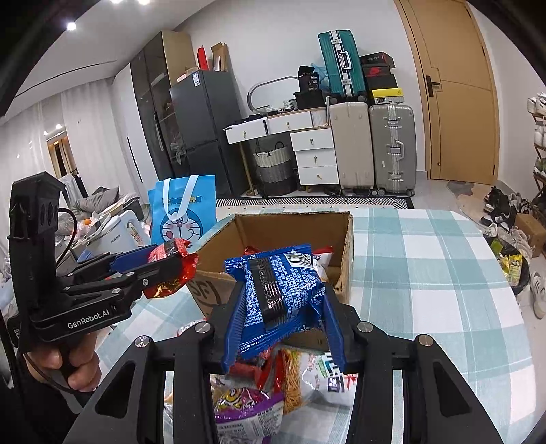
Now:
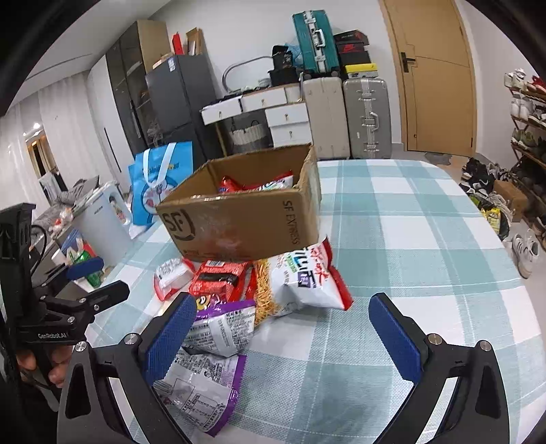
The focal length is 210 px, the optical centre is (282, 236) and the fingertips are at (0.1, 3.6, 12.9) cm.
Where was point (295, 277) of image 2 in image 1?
[325, 383]
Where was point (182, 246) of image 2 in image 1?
[205, 309]
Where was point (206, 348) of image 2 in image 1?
[238, 436]
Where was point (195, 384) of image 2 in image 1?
out of view
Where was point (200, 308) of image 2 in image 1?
[232, 404]
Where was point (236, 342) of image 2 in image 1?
[266, 434]
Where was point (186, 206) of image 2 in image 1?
[214, 280]
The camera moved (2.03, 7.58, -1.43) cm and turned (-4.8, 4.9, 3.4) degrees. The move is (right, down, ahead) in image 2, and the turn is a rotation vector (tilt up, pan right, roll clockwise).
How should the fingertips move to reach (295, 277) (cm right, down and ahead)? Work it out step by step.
Match in image 1: (325, 383)
Lens distortion: too large to triangulate
Estimated depth ≈ 17.0 cm
Right of the camera = (x - centre x) * depth / focal length = (295 - 282) * 17.0 / 210 = 1.1 cm
Down from the camera = (y - centre y) * depth / focal length = (277 - 236) * 17.0 / 210 = 3.3 cm
Offset = (right, down, depth) - fingertips = (1.1, 3.3, 17.0) - (0.1, 3.6, 12.9) = (1.0, -0.3, 4.1) cm
If I closed now, would that point be between the fingertips? no
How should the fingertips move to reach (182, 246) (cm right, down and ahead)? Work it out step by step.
Match in image 1: (205, 309)
Lens distortion: too large to triangulate
Estimated depth ≈ 27.6 cm
Right of the camera ≈ -14.4 cm
Down from the camera ≈ 1.3 cm
Offset = (right, down, depth) - fingertips = (-14.4, 1.3, 27.6) - (0.1, 3.6, 12.9) = (-14.5, -2.3, 14.7) cm
If I closed now, would that point be between the fingertips? no
